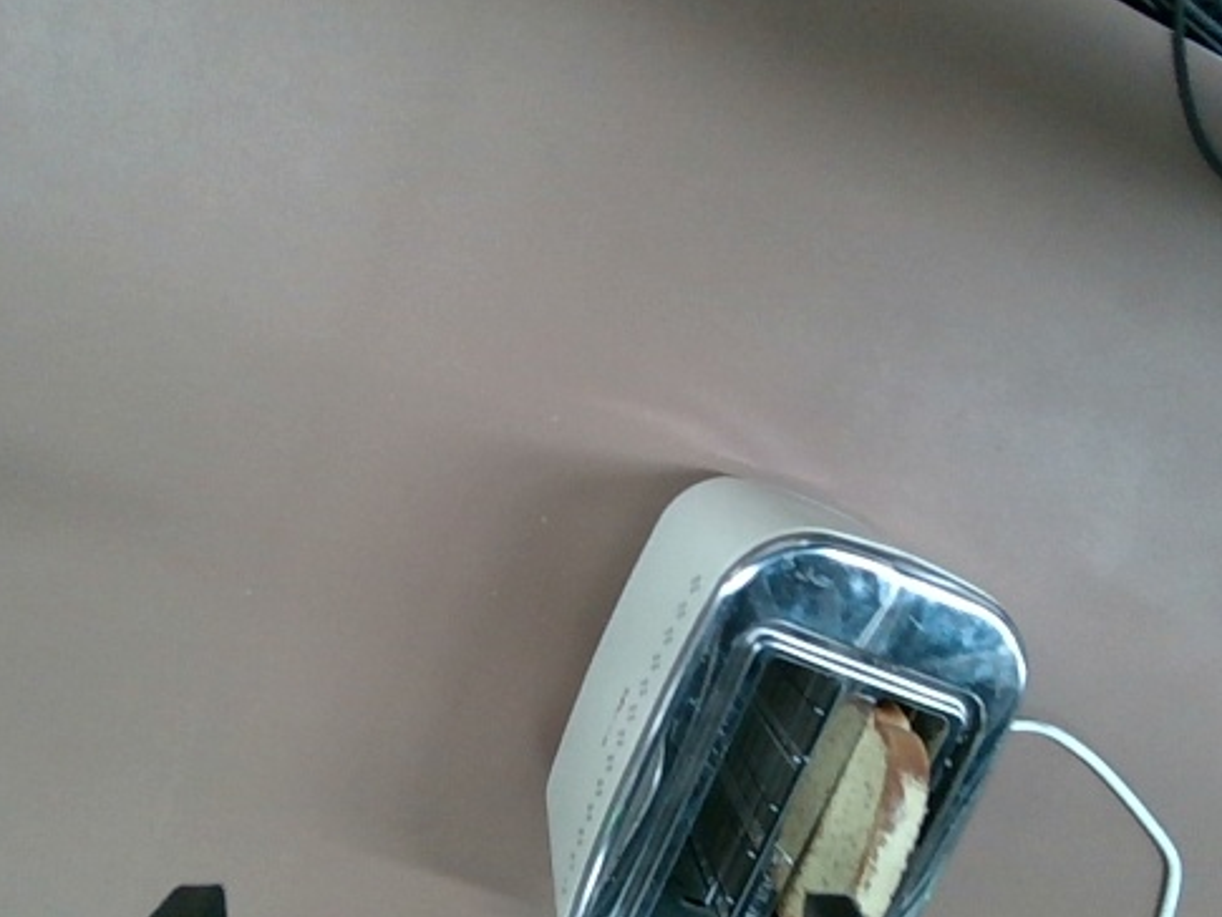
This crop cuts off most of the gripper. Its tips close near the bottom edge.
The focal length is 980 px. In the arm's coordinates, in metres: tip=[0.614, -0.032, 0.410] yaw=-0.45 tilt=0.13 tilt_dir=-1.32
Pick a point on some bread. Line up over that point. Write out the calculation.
Bread: pixel (860, 799)
Going straight down, the gripper lands at: (504, 512)
Offset right in the picture ≈ 0.142 m
Offset up in the picture ≈ -0.089 m
Picture right, in the arm's axes = (cos(yaw), sin(yaw)) = (cos(-0.45), sin(-0.45)) = (0.900, -0.435)
Picture up, in the arm's axes = (-sin(yaw), cos(yaw)) = (0.435, 0.900)
Move = offset right * picture right + offset up * picture up = 0.142 * (0.900, -0.435) + (-0.089) * (0.435, 0.900) = (0.089, -0.142) m
New position = tip + move = (0.614, -0.032) + (0.089, -0.142) = (0.703, -0.174) m
Distance to move = sqrt(0.089^2 + (-0.142)^2) = 0.168 m
Lined up before the move (within 0.02 m)? 0.168 >= 0.02, so no
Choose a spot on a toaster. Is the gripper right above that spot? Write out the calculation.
Toaster: pixel (764, 615)
Going straight down, the gripper lands at: (504, 512)
Offset right in the picture ≈ 0.105 m
Offset up in the picture ≈ -0.015 m
Picture right, in the arm's axes = (cos(yaw), sin(yaw)) = (cos(-0.45), sin(-0.45)) = (0.900, -0.435)
Picture up, in the arm's axes = (-sin(yaw), cos(yaw)) = (0.435, 0.900)
Move = offset right * picture right + offset up * picture up = 0.105 * (0.900, -0.435) + (-0.015) * (0.435, 0.900) = (0.088, -0.059) m
New position = tip + move = (0.614, -0.032) + (0.088, -0.059) = (0.702, -0.091) m
Distance to move = sqrt(0.088^2 + (-0.059)^2) = 0.106 m
Lined up (within 0.02 m)? 0.106 >= 0.02, so no
